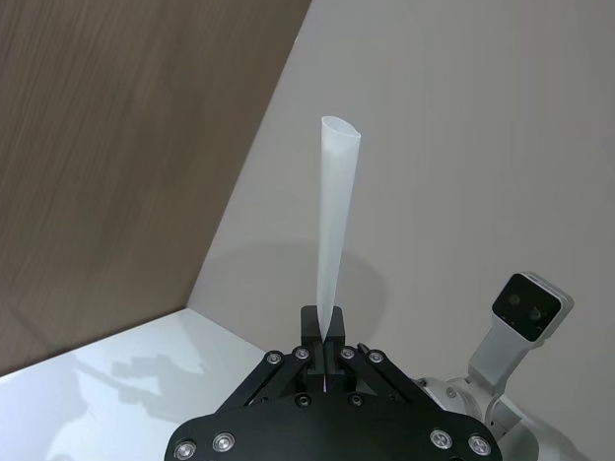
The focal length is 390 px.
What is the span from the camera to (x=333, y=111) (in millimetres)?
684

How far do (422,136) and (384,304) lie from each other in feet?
0.967

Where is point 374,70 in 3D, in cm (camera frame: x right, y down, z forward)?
(11.4, -27.4, 66.4)

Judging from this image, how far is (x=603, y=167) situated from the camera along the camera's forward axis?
0.585 meters

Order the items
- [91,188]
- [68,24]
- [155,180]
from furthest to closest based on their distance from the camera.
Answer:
[155,180] → [91,188] → [68,24]

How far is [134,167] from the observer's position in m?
0.469

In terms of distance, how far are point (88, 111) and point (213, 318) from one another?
19.17 inches

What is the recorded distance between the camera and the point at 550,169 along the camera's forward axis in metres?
0.603

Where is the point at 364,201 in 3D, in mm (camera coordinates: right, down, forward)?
(99, -51, 679)

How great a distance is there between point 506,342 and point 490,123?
0.429 meters

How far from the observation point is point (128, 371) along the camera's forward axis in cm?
51.3

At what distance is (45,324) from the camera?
0.447 meters

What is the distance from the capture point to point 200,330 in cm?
71.2

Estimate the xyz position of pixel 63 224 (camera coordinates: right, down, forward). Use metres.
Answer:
(-0.259, -0.007, 0.407)

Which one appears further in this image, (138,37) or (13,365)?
(13,365)

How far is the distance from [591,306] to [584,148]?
0.246 meters

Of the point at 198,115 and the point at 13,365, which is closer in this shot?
the point at 13,365

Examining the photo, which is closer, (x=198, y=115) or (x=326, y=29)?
(x=198, y=115)

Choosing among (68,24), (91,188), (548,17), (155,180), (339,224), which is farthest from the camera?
(548,17)

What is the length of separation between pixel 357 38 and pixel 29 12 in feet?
1.670

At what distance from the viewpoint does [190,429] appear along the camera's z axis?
12.6cm

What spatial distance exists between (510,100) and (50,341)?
0.736m

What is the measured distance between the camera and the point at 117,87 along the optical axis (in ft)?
1.288
